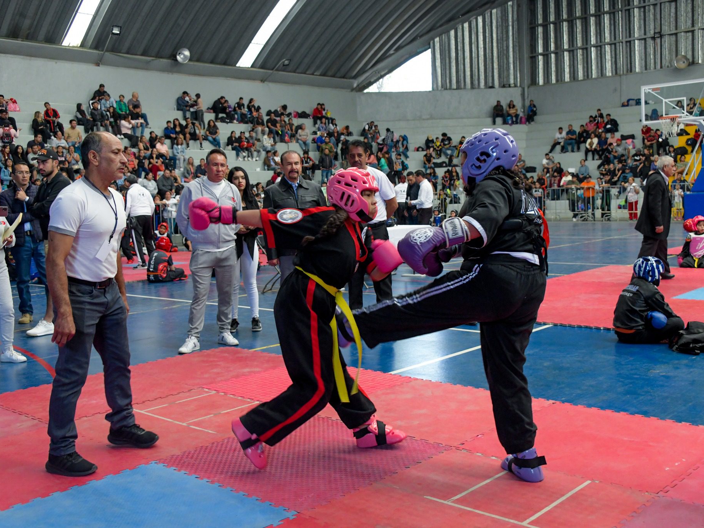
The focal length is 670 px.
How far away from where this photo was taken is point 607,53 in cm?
3558

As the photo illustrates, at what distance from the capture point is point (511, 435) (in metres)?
3.60

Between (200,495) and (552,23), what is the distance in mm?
38314

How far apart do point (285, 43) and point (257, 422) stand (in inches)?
1199

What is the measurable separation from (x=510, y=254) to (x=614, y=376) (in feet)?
8.58

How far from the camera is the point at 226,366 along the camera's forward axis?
6354mm

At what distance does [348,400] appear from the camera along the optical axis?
3.99 m

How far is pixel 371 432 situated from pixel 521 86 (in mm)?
37180

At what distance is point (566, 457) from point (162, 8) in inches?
1048

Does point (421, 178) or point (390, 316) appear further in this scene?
point (421, 178)

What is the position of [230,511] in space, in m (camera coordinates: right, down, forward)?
(-0.61, 1.24, 3.38)

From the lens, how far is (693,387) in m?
5.19

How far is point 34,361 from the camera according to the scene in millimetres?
6867

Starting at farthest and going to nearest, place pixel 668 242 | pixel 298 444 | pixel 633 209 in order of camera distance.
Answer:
1. pixel 633 209
2. pixel 668 242
3. pixel 298 444

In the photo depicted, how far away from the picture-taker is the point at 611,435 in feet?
13.9

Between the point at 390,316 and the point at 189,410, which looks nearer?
the point at 390,316

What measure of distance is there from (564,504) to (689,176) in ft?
84.8

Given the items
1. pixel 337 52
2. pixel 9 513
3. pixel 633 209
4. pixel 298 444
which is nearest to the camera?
pixel 9 513

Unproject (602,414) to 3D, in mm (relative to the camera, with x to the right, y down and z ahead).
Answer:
(1719, 1037, 4631)

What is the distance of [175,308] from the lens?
9919 millimetres

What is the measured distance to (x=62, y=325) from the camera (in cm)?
385

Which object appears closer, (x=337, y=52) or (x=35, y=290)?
(x=35, y=290)

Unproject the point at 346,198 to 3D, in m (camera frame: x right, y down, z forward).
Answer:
(-0.03, -0.36, 3.67)
